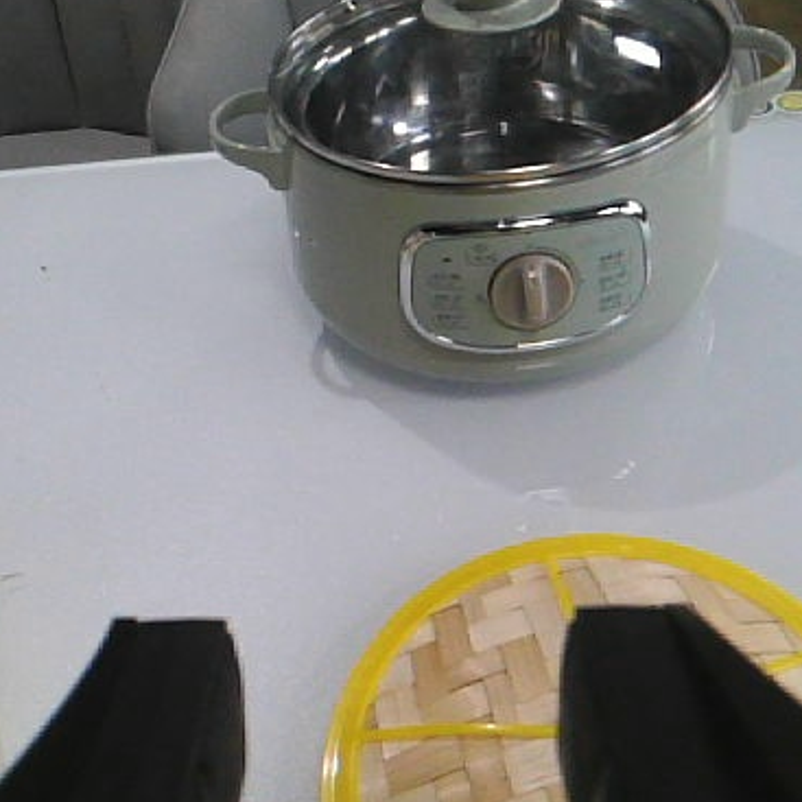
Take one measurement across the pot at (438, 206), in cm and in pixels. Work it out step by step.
True size ≈ 25.2 cm
Opposite edges: (274, 68), (717, 248)
Apparent size = √((717 − 274)² + (248 − 68)²) = 478 px
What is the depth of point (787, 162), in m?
0.714
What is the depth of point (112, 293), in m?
0.691
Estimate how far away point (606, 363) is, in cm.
59.4
